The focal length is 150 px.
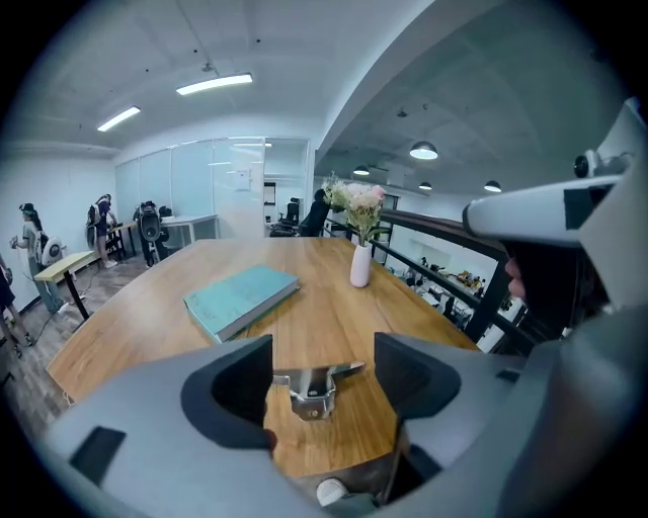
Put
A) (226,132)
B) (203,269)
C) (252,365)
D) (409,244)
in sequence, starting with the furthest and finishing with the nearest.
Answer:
(409,244) > (226,132) > (203,269) > (252,365)

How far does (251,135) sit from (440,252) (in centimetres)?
654.5

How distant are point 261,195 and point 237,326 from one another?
325.2cm

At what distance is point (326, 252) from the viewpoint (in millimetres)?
723

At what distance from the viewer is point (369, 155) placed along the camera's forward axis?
4.249 m

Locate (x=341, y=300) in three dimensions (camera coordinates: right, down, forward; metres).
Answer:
(0.046, 0.107, 0.380)

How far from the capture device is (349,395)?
0.560 feet

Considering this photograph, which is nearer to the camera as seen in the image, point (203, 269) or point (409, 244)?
point (203, 269)

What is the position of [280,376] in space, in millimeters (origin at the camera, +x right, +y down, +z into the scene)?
(-59, 162, 175)

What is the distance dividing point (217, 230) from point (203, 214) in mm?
450

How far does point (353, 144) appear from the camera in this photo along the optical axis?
3.779 metres

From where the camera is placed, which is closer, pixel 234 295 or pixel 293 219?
pixel 234 295

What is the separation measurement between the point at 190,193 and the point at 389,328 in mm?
3963

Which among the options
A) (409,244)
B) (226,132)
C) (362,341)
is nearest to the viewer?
(362,341)

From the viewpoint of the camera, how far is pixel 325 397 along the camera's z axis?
142 millimetres

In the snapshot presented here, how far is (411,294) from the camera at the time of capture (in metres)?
0.415

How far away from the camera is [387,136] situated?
3.027 m

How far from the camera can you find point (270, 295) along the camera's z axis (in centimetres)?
32.3

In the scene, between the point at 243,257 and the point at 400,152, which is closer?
the point at 243,257

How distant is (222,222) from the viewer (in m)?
2.877

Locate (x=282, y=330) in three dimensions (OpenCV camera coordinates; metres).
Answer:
(-0.080, 0.140, 0.279)

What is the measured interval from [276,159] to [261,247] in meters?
4.136

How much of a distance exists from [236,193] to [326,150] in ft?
6.627
